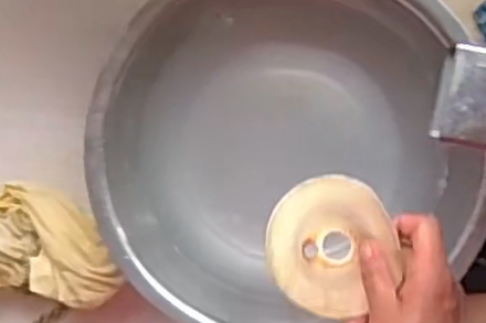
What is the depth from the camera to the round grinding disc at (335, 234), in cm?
53.0
